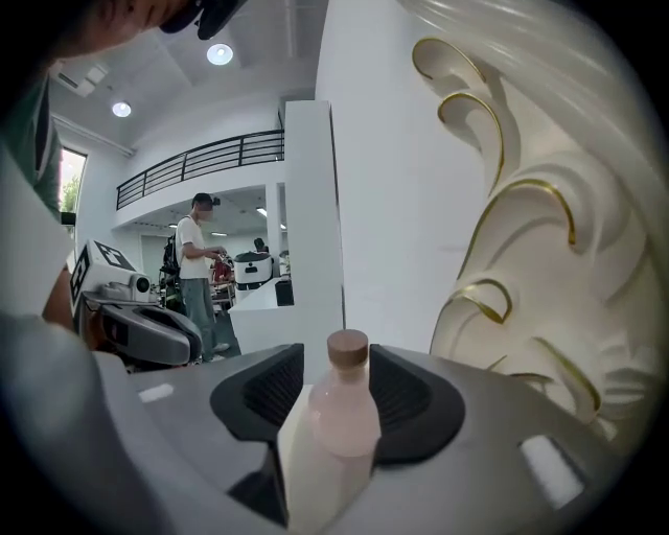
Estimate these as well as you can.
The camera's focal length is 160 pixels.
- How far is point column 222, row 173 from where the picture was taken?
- I'd estimate 2.42 metres.
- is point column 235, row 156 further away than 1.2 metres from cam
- Yes.
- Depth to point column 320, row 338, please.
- It's 0.77 metres away.
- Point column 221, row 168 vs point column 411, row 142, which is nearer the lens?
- Point column 411, row 142 is nearer.
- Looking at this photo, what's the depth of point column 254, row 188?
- 2.58 metres from the camera.
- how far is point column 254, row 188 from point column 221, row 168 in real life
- Around 0.98 metres.
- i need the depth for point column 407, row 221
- The camera is 0.18 metres from point column 407, row 221.
